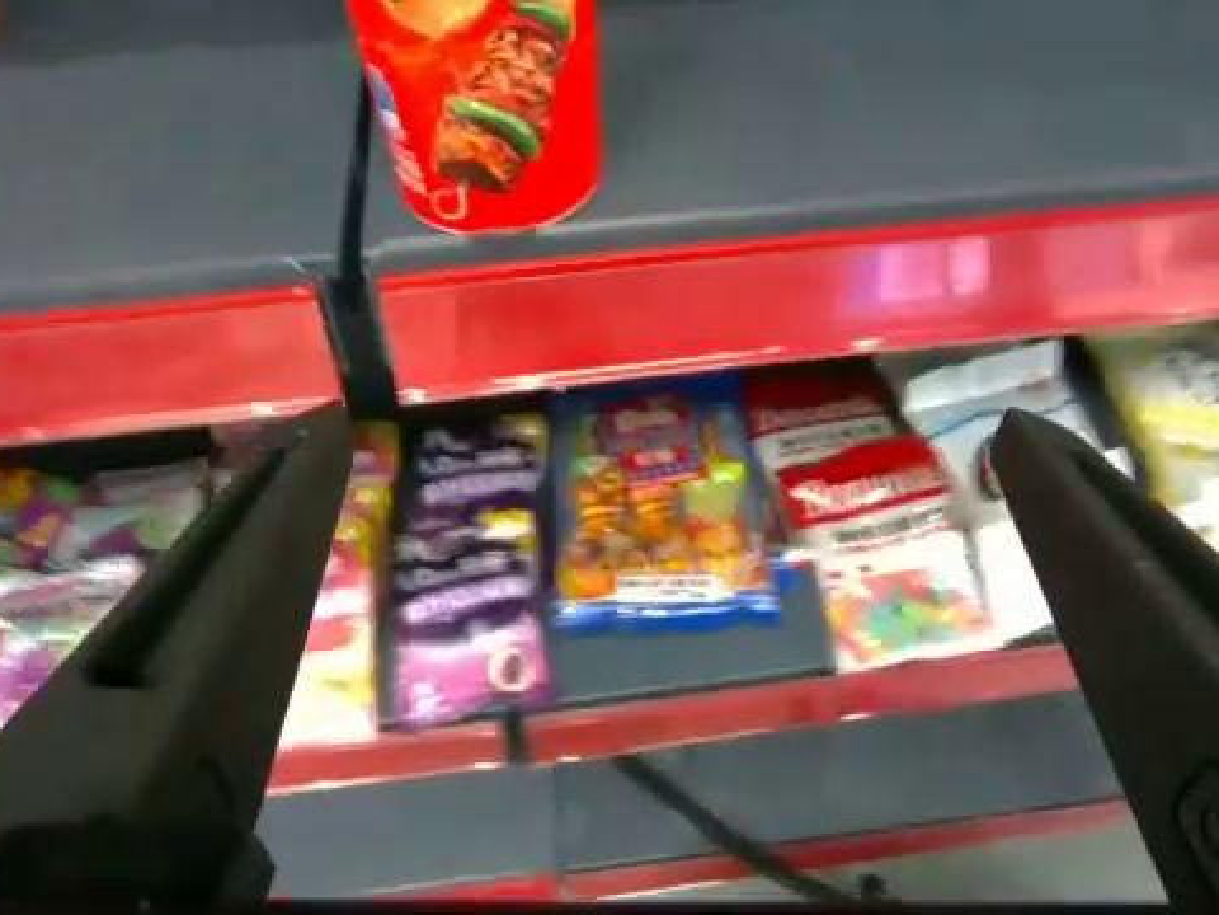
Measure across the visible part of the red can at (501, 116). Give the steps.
Real size ≈ 6.1 cm
Endpoints: (379, 116), (598, 116)
Apparent size = 598 - 379 = 219 px
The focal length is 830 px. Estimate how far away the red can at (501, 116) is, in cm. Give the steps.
Distance = focal length × real size / apparent size = 830 × 6.1 / 219 = 23.1 cm
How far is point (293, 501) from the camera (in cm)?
10.2
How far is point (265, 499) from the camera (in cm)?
10.1
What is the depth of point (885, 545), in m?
0.61
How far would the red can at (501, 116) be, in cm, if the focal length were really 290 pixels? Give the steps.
Distance = focal length × real size / apparent size = 290 × 6.1 / 219 = 8.1 cm
